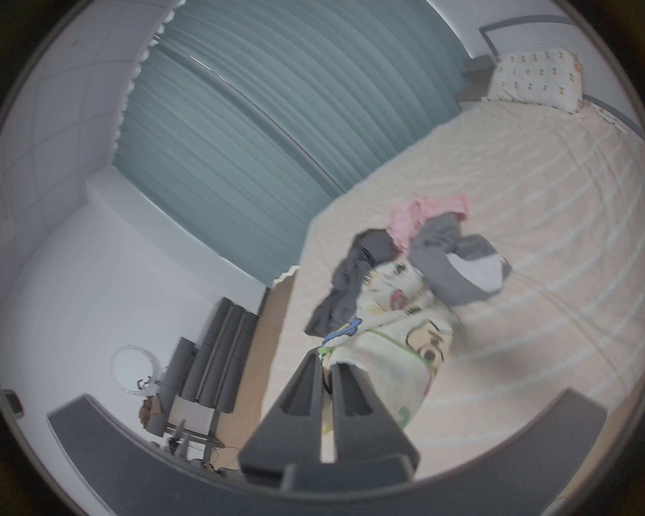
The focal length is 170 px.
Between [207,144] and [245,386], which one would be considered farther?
[245,386]

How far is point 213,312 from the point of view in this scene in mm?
1774

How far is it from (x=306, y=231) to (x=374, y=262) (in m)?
1.408

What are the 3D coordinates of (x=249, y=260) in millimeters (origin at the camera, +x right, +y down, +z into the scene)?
(-926, 23, 2126)

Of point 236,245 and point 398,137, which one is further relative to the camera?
point 236,245

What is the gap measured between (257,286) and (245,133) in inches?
72.60

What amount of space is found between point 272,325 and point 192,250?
51.62 inches

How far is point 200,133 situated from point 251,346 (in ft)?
7.452

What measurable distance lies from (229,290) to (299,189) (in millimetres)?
1460

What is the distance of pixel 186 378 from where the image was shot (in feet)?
3.755

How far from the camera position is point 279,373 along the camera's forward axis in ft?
1.998

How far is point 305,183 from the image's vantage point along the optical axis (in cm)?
146.6

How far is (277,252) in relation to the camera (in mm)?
2061

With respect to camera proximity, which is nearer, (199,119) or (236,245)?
(199,119)

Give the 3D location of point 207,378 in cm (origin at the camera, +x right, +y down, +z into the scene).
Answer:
(-108.9, 114.0, 125.9)

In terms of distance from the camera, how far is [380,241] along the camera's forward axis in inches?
20.77

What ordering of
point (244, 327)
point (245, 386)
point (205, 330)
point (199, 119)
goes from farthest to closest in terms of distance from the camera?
point (244, 327)
point (205, 330)
point (245, 386)
point (199, 119)

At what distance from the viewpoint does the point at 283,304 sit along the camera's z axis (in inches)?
74.58

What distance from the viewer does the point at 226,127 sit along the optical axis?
113.8 centimetres

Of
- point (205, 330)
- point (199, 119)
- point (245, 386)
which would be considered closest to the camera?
point (199, 119)

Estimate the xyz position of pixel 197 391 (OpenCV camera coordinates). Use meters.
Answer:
(-1.148, 1.222, 1.123)

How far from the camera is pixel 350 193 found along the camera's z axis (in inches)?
47.18

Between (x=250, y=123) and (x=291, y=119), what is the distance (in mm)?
343
